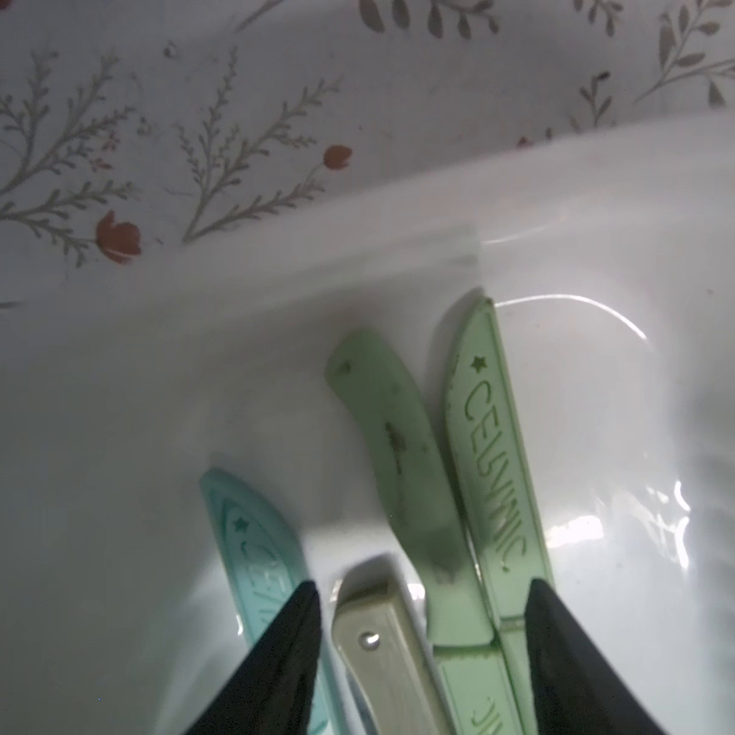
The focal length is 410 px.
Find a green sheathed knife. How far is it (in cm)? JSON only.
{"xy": [487, 444], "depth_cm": 10.7}
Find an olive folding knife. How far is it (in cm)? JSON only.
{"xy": [380, 643], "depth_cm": 11.4}
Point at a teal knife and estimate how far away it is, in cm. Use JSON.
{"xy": [252, 547], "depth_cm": 11.0}
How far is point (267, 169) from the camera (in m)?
0.103
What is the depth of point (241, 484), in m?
0.110
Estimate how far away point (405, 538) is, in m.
0.110
